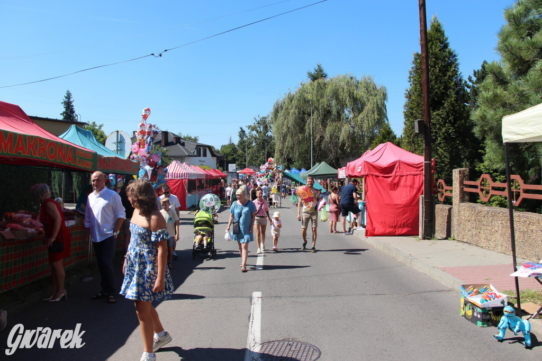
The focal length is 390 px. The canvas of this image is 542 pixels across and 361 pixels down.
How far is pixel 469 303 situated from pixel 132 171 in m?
8.55

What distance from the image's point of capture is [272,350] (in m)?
4.08

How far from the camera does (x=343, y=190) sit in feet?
43.2

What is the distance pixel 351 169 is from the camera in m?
14.7

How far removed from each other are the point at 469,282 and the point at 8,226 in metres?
7.11

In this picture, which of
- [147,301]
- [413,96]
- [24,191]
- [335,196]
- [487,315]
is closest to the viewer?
[147,301]

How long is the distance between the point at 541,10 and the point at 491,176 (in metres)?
6.19

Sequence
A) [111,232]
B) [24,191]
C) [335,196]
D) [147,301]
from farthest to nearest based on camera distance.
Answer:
[335,196] → [24,191] → [111,232] → [147,301]

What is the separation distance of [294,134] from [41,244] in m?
31.1

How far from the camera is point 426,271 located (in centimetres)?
757

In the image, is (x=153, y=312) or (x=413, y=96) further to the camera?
(x=413, y=96)

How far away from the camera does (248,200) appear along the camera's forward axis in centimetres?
815

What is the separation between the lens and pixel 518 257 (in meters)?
7.96

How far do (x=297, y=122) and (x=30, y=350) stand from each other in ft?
109

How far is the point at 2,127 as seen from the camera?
17.3 ft

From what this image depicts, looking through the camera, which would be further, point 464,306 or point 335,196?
point 335,196

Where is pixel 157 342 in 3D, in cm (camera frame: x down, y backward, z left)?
(168, -406, 117)

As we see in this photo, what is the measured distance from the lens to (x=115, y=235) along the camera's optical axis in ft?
19.9

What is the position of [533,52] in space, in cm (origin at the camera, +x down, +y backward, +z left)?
(-328, -1002, -673)

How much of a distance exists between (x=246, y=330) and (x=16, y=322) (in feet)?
9.66

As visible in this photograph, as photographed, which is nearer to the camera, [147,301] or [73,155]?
[147,301]

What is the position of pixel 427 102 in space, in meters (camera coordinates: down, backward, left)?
(-2.19, -11.02, -4.41)

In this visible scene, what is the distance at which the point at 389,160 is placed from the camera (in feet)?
41.1
